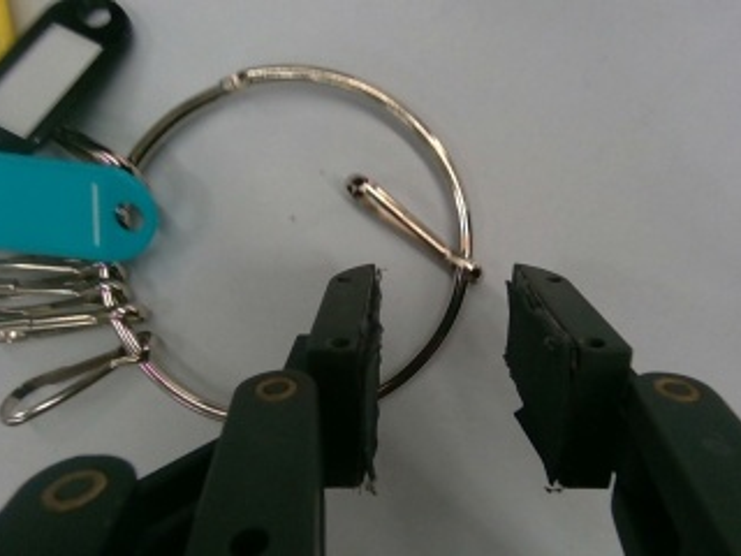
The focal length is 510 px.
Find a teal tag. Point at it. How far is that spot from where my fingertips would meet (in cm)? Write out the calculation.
Where the fingertips would meet: pixel (441, 307), depth ≈ 11.2 cm
Teal tag: pixel (28, 205), depth ≈ 11.0 cm
Ahead = object depth − fingertip depth = 11.0 − 11.2 = -0.2 cm
Right of the fingertips ≈ -9.1 cm
Down from the fingertips ≈ -2.2 cm
Total distance = √(ahead² + right² + down²) = √((-0.2)² + (-9.1)² + (-2.2)²) = 9.4 cm
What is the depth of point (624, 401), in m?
0.07
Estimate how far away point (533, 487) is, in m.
0.13
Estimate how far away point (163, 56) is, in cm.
12.5
